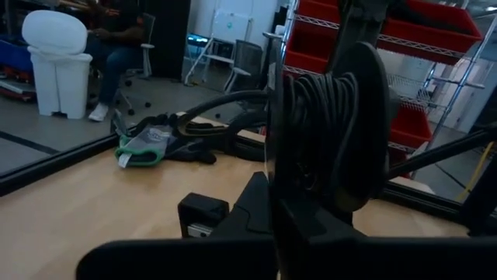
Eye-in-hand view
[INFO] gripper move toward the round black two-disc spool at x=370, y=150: 3.5 centimetres right; 2.0 centimetres up; 0.9 centimetres back
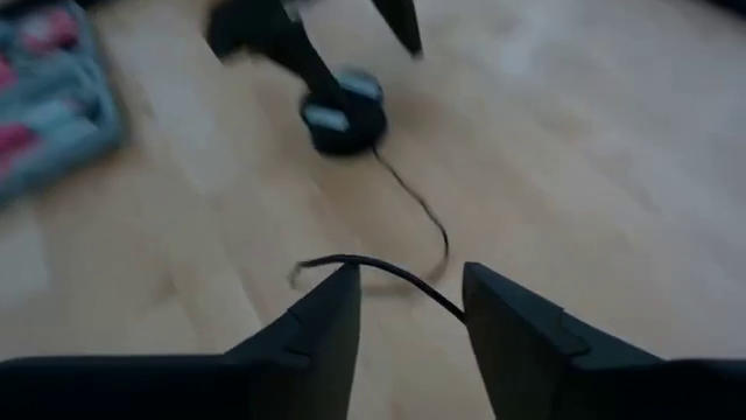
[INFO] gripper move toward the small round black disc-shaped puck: 3.4 centimetres left; 1.0 centimetres up; 20.4 centimetres forward
